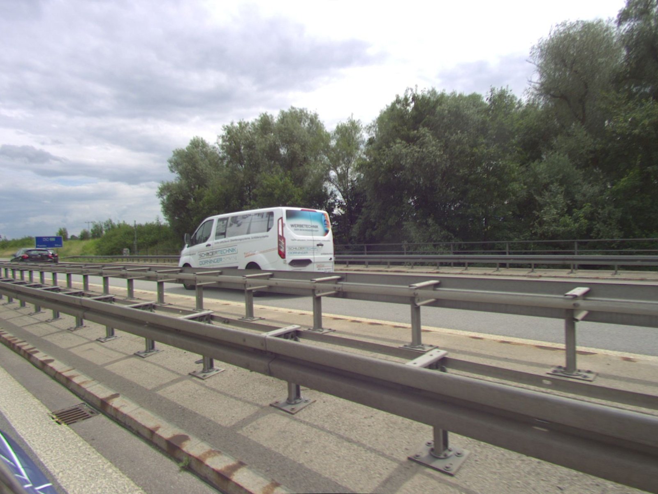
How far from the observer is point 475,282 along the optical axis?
153 inches

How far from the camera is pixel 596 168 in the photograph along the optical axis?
31.8m

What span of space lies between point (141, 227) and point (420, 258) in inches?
2122

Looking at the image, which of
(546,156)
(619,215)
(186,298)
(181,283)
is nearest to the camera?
(181,283)

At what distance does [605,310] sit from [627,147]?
29.4 meters

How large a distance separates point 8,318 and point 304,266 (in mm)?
6368

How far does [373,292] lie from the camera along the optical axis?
412 cm

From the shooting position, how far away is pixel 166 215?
4619 centimetres

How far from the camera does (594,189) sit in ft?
82.4

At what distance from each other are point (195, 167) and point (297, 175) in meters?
16.4

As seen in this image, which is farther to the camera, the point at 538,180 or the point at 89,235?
the point at 89,235

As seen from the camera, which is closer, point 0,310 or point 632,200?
point 0,310

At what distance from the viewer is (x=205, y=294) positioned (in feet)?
33.6

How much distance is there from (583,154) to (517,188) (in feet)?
26.2

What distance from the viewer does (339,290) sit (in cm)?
446

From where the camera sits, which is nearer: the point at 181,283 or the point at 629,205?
the point at 181,283

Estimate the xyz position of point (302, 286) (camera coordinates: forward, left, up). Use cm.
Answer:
(479, 30, -45)

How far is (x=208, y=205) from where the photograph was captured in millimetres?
37037

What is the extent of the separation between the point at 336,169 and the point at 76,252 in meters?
54.0

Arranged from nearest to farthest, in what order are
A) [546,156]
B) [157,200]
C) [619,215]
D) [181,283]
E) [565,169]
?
[181,283]
[619,215]
[565,169]
[546,156]
[157,200]

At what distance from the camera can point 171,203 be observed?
148 feet

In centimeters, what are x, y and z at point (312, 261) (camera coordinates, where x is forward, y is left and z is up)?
(788, 32, -26)

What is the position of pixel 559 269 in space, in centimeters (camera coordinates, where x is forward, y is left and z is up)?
(1581, -899, -85)
